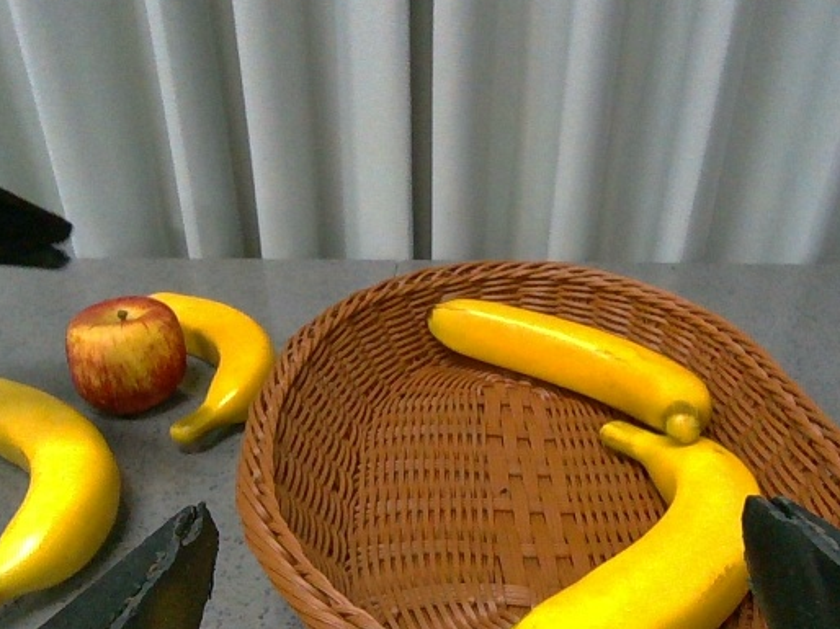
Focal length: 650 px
Check: the apple seen at 123,342 lies to the left of the end effector? (yes/no)
yes

How far ahead of your fingertips is the apple seen at 123,342, counting only the way the gripper faces?
0.259 meters

